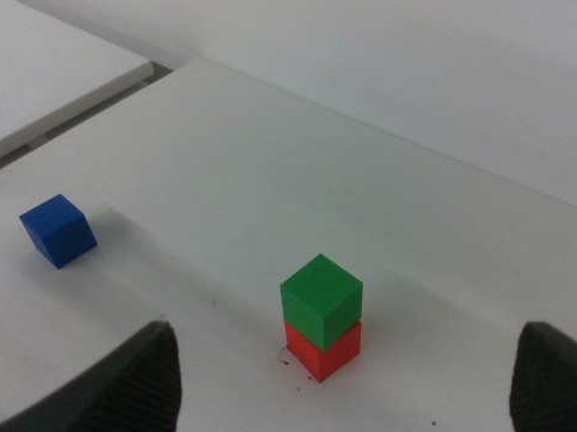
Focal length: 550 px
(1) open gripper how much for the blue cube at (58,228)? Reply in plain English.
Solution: I'd say 5.8 cm.
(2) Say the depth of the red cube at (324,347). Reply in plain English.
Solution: I'd say 46.4 cm.
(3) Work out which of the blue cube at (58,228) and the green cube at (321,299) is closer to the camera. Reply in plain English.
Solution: The green cube, I think.
